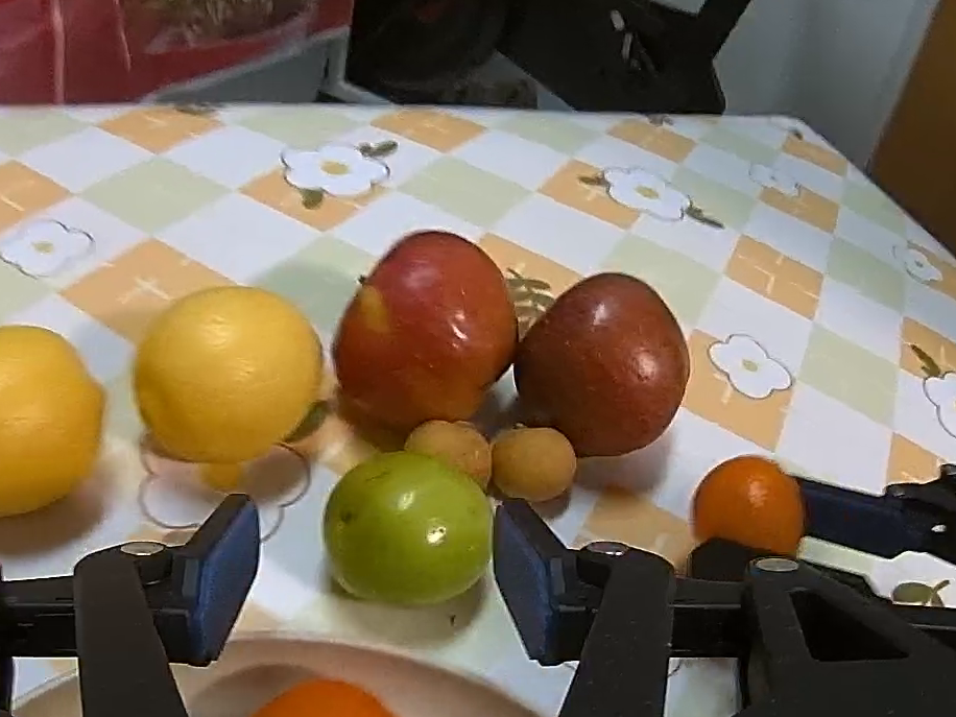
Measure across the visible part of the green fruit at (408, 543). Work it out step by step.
Physical size ≈ 4.3 cm
Edge pixels: (408, 450), (408, 606)
Size in pixels = 606 − 450 = 156 px
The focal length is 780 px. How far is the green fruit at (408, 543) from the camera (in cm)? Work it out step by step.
Distance = focal length × physical size / size in pixels = 780 × 4.3 / 156 = 21.5 cm
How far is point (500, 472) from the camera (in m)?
0.247
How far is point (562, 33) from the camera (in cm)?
120.8
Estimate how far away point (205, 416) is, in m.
0.226
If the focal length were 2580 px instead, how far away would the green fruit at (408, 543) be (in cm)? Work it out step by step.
Distance = focal length × physical size / size in pixels = 2580 × 4.3 / 156 = 71.1 cm
